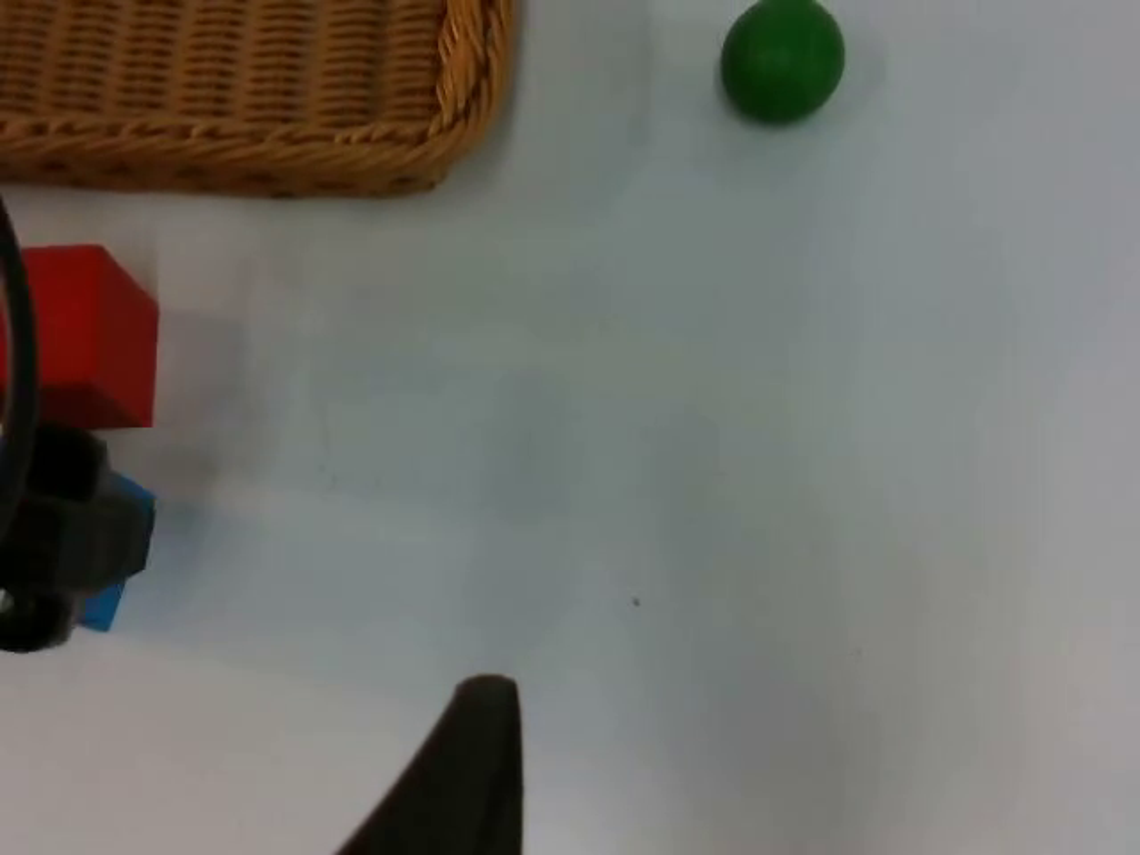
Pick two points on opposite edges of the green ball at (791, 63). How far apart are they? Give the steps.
Real span ≈ 4.4 cm
Endpoints: (720, 63), (845, 63)
Span in the image = 845 − 720 = 125 px
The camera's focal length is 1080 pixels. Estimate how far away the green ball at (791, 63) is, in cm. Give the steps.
Depth = focal length × real span ÷ span in the image = 1080 × 4.4 ÷ 125 = 38.0 cm
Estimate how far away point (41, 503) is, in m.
0.248
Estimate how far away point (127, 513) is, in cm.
27.3
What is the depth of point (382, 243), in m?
0.406
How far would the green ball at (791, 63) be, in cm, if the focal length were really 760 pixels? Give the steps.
Depth = focal length × real span ÷ span in the image = 760 × 4.4 ÷ 125 = 26.8 cm
